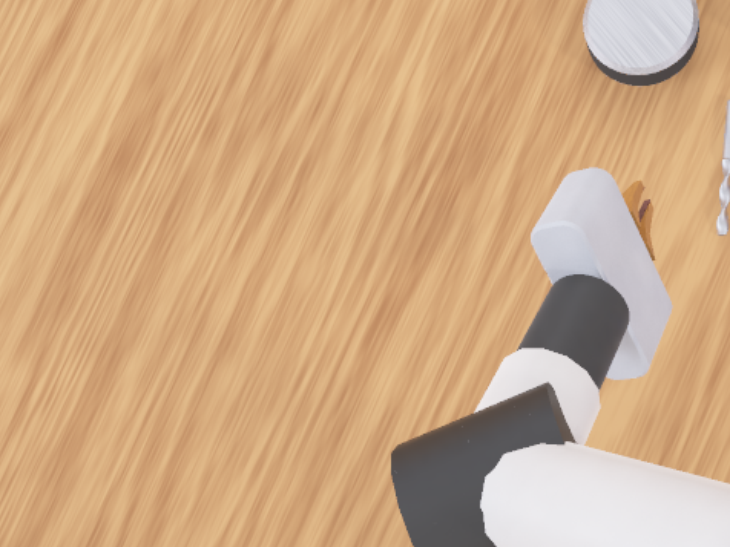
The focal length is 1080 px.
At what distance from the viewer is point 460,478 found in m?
0.487

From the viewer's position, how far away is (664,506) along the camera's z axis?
0.394m

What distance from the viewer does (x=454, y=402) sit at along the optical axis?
80.5 cm

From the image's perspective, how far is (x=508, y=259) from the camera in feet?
2.652

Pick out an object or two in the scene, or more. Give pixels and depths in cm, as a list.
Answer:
- can (641, 25): 76.8 cm

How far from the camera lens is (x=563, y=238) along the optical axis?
59.3cm

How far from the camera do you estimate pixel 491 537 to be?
48.1 centimetres
